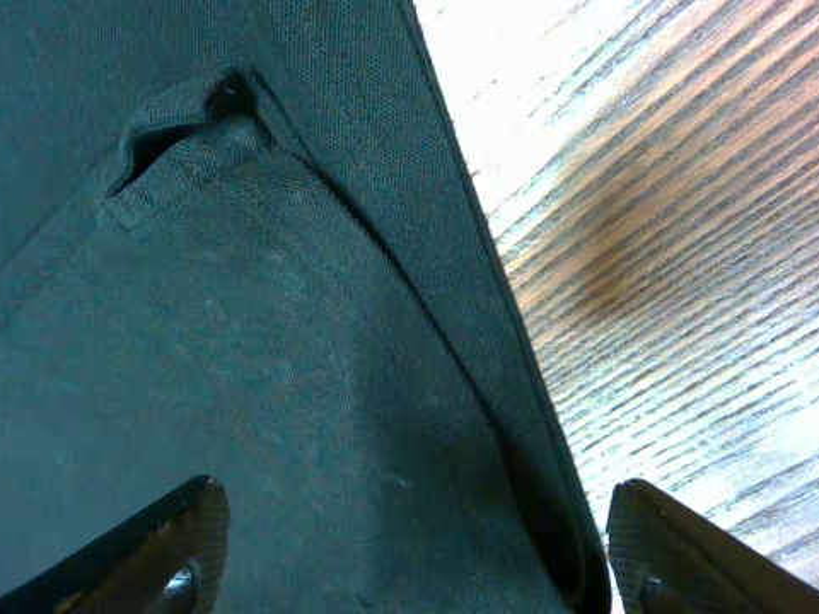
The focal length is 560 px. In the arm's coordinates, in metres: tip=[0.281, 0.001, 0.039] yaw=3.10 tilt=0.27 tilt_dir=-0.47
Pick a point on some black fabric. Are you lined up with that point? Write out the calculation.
Black fabric: at (244, 324)
Spot straight below the gripper: (465, 384)
Gap right in the image ~ -0.062 m
Gap up in the image ~ 0.009 m
Image right, in the arm's axes = (cos(yaw), sin(yaw)) = (cos(3.10), sin(3.10)) = (-0.999, 0.042)
Image up, in the arm's axes = (-sin(yaw), cos(yaw)) = (-0.042, -0.999)
Move = gap right * image right + gap up * image up = -0.062 * (-0.999, 0.042) + 0.009 * (-0.042, -0.999) = (0.062, -0.012) m
Target = tip + move = (0.281, 0.001) + (0.062, -0.012) = (0.343, -0.011) m
Distance to move = sqrt(0.062**2 + (-0.012)**2) = 0.063 m
Lined up (within 0.02 m)? 0.063 >= 0.02, so no
